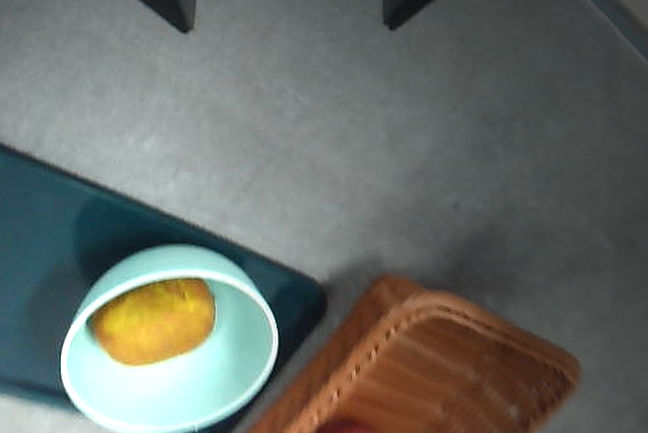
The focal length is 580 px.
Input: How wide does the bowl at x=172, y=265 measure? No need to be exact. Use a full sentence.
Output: To fit around the bowl at x=172, y=265, the fingers should spread 122 mm.
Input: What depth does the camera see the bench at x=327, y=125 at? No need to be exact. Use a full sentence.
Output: Relative to the camera, the bench at x=327, y=125 sits at a depth of 357 mm.
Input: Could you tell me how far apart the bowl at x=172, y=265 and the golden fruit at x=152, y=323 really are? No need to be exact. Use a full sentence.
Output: The golden fruit at x=152, y=323 lies at a distance from the bowl at x=172, y=265 of about 42 mm.
